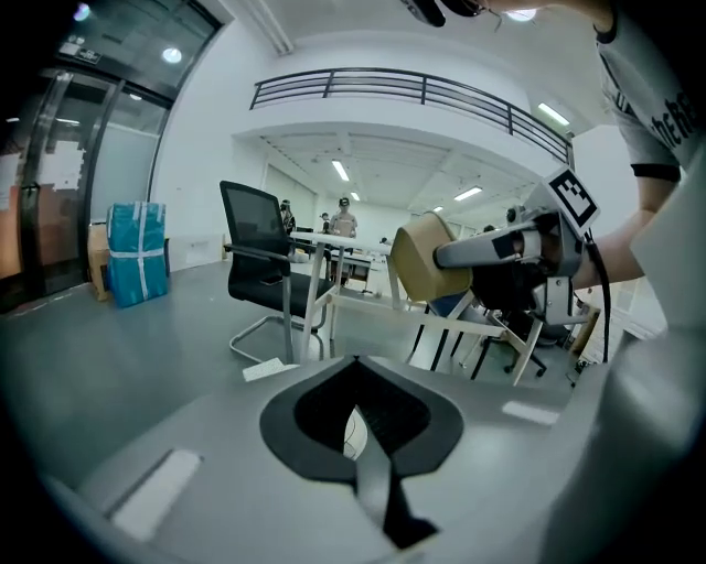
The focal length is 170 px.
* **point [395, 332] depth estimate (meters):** 1.45
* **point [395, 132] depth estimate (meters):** 1.85
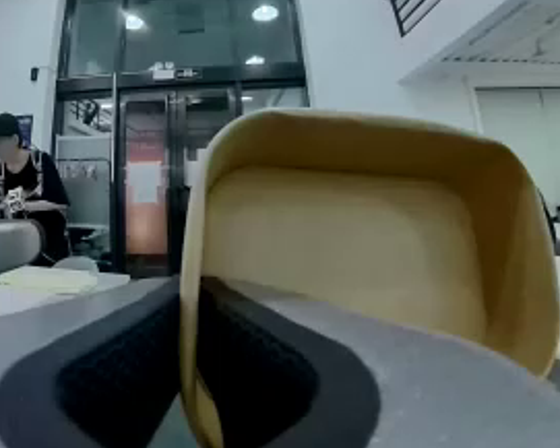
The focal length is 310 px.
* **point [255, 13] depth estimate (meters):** 3.61
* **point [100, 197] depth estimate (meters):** 3.40
